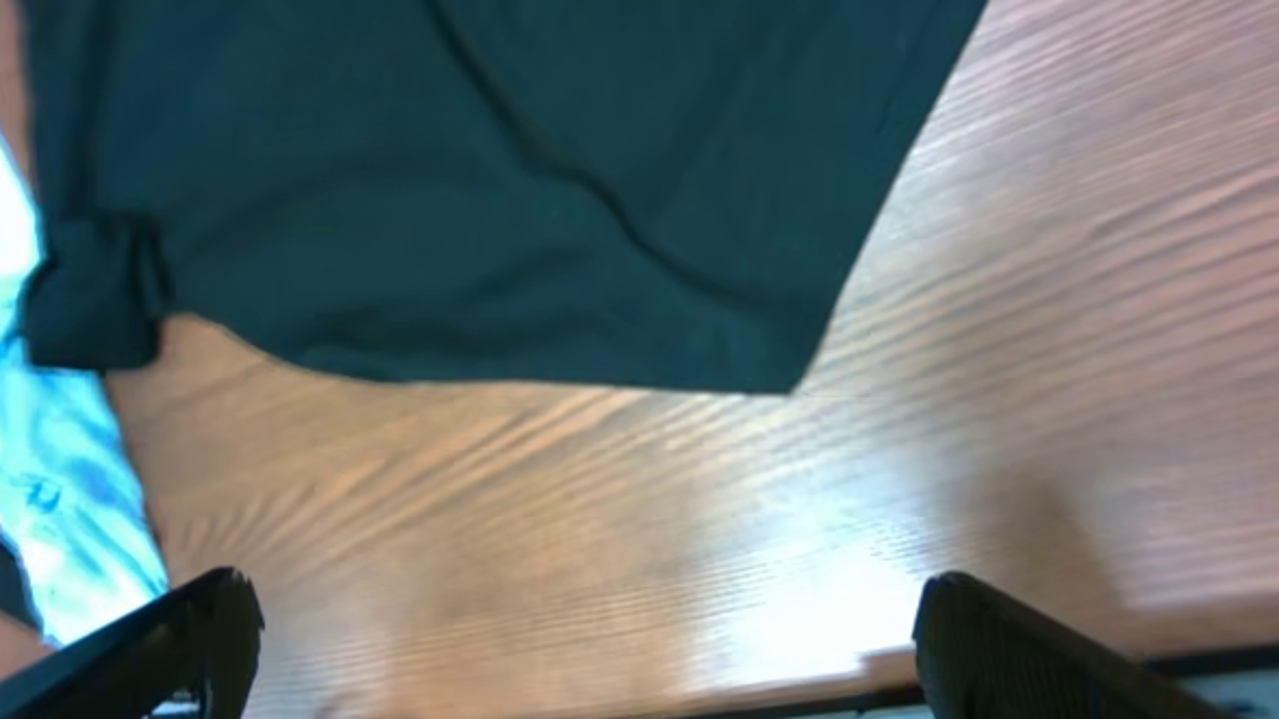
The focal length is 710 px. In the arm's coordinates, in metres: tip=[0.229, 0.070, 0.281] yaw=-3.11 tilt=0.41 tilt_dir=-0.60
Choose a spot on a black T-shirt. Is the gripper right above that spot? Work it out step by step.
Black T-shirt: pixel (465, 168)
Spot straight below the gripper: (776, 314)
Error right in the image ≈ -0.184 m
Error up in the image ≈ 0.078 m
Image right, in the arm's axes = (cos(yaw), sin(yaw)) = (cos(-3.11), sin(-3.11)) = (-1.000, -0.032)
Image up, in the arm's axes = (-sin(yaw), cos(yaw)) = (0.032, -1.000)
Move = error right × image right + error up × image up = -0.184 × (-1.000, -0.032) + 0.078 × (0.032, -1.000) = (0.186, -0.072) m
Goal = tip + move = (0.229, 0.070) + (0.186, -0.072) = (0.415, -0.002) m
Distance to move = √(0.186² + (-0.072)²) = 0.199 m
Lined up (within 0.02 m)? 0.199 ≥ 0.02, so no
